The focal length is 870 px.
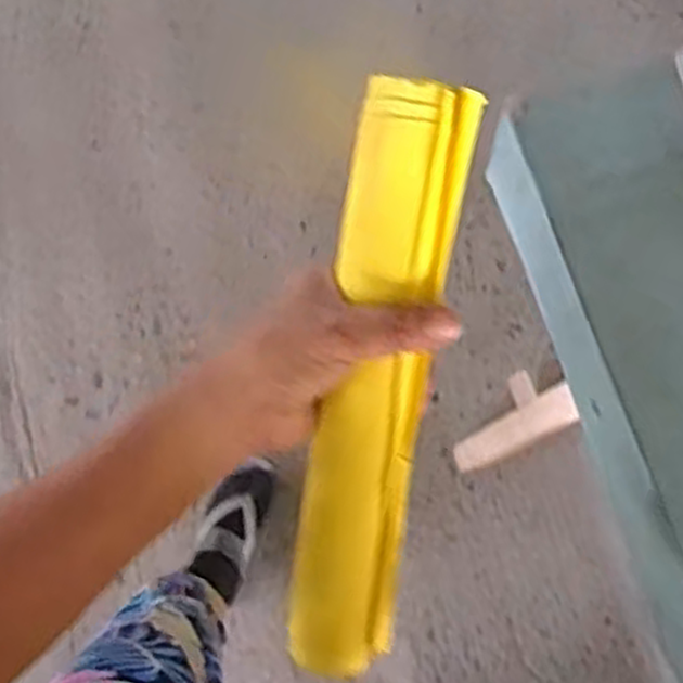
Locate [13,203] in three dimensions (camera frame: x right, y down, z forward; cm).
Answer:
(-57.9, -24.4, 156.8)

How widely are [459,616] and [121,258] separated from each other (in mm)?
803

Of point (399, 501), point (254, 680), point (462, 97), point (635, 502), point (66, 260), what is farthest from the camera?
point (66, 260)

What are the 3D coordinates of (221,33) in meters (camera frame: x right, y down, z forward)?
(-0.217, -0.561, 1.606)

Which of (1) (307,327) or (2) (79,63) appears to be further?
(2) (79,63)

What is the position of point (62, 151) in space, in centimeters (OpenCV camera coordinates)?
(-49.5, -33.8, 157.4)

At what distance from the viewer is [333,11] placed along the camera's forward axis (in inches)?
62.20

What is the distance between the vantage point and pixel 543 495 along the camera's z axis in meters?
1.33

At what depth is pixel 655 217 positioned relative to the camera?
0.54m

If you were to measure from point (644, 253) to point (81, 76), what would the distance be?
1.33 m

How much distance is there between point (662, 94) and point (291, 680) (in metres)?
1.03

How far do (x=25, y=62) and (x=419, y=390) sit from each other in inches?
57.97

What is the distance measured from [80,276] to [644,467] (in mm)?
1186

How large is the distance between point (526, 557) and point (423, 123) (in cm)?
106.0

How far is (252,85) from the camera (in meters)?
1.56

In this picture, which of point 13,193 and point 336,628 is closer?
point 336,628

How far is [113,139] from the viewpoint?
1.56 m

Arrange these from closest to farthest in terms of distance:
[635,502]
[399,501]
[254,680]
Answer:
[399,501] → [635,502] → [254,680]

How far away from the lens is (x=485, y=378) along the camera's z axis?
1398 millimetres

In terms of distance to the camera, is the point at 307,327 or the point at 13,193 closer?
the point at 307,327

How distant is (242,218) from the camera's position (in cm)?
146.8

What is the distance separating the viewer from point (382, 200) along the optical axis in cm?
38.9

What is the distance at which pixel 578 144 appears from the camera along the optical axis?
55.7cm
